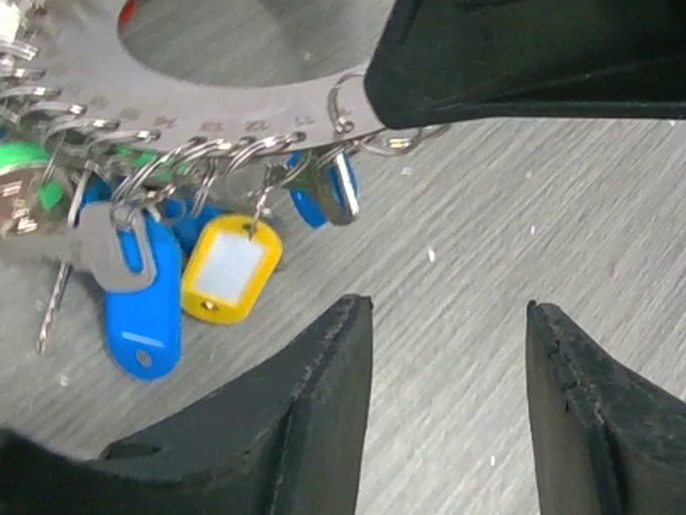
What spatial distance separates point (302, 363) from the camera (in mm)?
108

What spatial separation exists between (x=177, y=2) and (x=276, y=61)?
1.49 inches

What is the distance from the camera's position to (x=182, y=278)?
215 millimetres

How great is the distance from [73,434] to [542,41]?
0.17 meters

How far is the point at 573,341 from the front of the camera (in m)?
0.11

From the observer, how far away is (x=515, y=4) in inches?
4.83

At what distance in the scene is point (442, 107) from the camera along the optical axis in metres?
0.14

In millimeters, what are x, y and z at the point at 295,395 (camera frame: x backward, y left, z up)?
(-95, 6, -17)

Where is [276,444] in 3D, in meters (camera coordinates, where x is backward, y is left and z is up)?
(-0.079, 0.006, -0.019)

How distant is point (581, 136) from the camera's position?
314mm

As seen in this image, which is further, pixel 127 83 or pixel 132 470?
pixel 127 83

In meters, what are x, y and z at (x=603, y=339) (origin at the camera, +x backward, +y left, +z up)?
(-0.293, -0.108, -0.034)

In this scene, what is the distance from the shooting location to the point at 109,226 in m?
0.20

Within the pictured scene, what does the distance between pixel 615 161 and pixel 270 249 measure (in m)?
0.18

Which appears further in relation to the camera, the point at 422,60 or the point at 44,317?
the point at 44,317

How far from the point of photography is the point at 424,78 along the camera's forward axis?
14.3 centimetres

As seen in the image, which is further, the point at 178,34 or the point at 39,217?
the point at 178,34

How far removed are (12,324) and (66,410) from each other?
0.03m

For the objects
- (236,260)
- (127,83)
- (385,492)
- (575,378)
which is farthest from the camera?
(385,492)

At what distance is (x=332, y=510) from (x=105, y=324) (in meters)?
0.14

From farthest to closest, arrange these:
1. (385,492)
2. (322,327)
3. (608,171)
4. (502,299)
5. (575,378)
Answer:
1. (608,171)
2. (502,299)
3. (385,492)
4. (322,327)
5. (575,378)

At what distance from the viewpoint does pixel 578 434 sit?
0.258 ft

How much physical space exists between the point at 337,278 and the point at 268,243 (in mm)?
46
